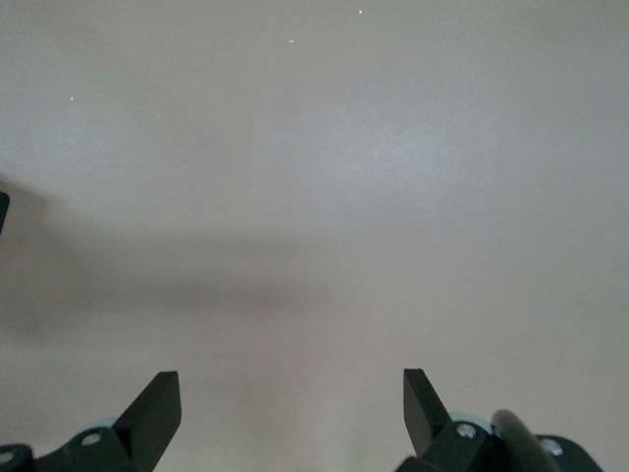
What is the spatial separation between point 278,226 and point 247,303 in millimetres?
140

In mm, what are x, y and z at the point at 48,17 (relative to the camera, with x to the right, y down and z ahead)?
(-418, -343, 588)

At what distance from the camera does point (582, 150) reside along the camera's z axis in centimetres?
59.5

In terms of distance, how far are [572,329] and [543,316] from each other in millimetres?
56

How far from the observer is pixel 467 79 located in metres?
0.586

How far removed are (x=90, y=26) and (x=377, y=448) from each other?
0.843 metres

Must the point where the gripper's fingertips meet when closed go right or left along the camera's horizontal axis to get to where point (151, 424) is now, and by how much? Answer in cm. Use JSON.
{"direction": "left", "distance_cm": 4.4}

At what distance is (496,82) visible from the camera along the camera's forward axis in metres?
0.585

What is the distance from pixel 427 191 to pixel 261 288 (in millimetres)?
312

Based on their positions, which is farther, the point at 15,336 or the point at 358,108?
the point at 15,336

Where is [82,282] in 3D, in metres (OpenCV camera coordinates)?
(-0.398, 0.076, 0.639)

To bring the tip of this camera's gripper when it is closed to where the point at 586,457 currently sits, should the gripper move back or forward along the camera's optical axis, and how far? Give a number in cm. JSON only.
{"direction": "back", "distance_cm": 7.2}

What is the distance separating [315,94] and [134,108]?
29.1 centimetres

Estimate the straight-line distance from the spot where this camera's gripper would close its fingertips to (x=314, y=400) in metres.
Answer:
0.540

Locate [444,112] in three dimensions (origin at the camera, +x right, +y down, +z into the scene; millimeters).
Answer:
(200, -196, 593)

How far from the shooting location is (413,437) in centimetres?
13.4

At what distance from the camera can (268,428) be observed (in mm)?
664

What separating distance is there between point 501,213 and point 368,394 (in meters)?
0.376

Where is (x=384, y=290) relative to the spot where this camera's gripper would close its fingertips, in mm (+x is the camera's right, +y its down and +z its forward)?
(123, 28, 466)

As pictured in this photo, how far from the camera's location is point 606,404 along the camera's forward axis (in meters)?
0.646

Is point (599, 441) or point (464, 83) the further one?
point (599, 441)

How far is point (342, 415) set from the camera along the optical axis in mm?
658

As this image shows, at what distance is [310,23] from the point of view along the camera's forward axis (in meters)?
0.580

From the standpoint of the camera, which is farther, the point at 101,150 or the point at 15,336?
the point at 15,336

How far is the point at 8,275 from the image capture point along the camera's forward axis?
0.639 meters
